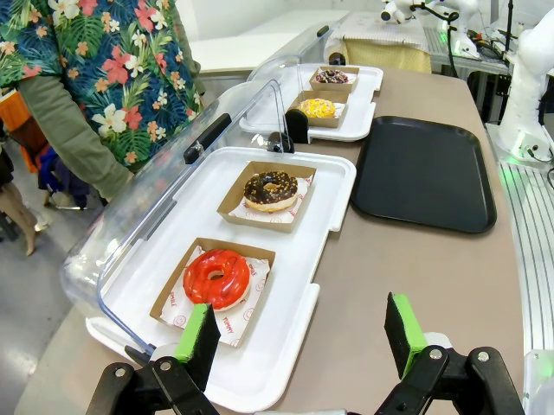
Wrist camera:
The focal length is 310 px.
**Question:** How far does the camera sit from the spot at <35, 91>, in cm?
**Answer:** approximately 40.5 cm

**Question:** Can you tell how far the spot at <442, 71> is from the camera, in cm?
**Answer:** approximately 195.8 cm

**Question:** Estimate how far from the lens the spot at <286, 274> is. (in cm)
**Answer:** approximately 43.7 cm

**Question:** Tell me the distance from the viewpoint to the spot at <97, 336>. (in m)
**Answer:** approximately 0.370 m

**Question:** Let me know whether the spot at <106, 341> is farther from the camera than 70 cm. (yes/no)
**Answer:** no

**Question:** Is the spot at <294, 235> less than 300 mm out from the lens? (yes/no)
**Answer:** no

